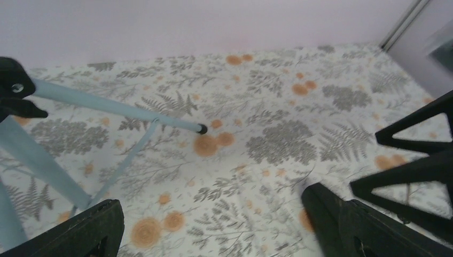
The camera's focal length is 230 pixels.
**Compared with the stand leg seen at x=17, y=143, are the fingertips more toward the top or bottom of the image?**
Bottom

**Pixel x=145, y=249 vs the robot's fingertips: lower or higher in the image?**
Lower

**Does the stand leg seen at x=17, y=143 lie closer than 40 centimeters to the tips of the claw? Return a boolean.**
True

